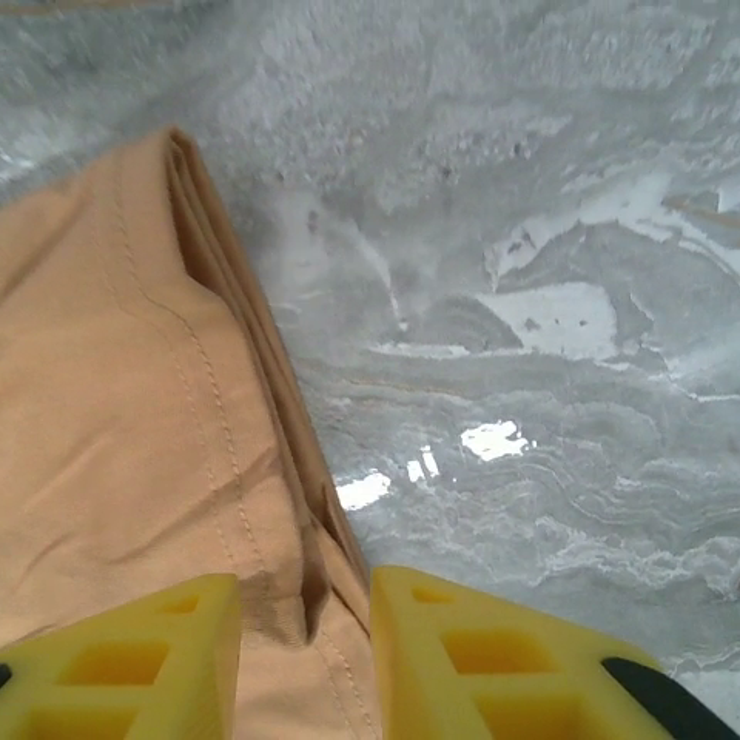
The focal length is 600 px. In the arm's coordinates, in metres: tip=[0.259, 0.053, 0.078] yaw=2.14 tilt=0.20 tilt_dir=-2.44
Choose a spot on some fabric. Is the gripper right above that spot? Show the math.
Fabric: pixel (57, 430)
Going straight down, the gripper lands at: (308, 448)
Error right in the picture ≈ -0.063 m
Error up in the picture ≈ 0.007 m
Picture right, in the arm's axes = (cos(yaw), sin(yaw)) = (cos(2.14), sin(2.14)) = (-0.539, 0.842)
Picture up, in the arm's axes = (-sin(yaw), cos(yaw)) = (-0.842, -0.539)
Move = error right × picture right + error up × picture up = -0.063 × (-0.539, 0.842) + 0.007 × (-0.842, -0.539) = (0.028, -0.057) m
Goal = tip + move = (0.259, 0.053) + (0.028, -0.057) = (0.287, -0.004) m
Length of the move = √(0.028² + (-0.057)²) = 0.064 m
Lined up (within 0.02 m)? 0.064 ≥ 0.02, so no
